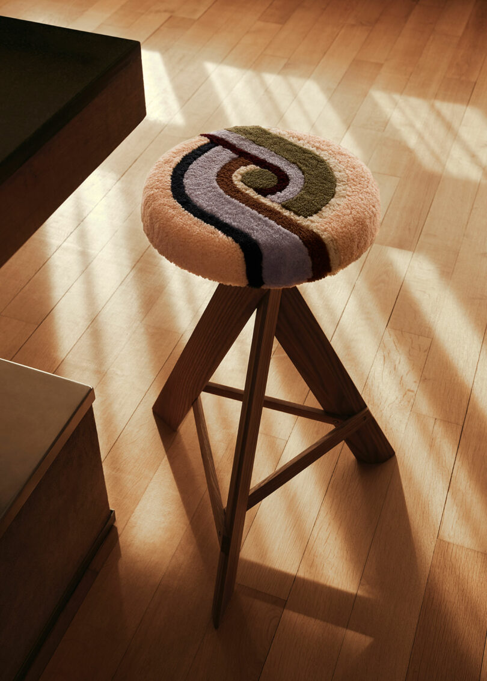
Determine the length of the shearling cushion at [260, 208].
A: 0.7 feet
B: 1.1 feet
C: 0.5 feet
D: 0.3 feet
B
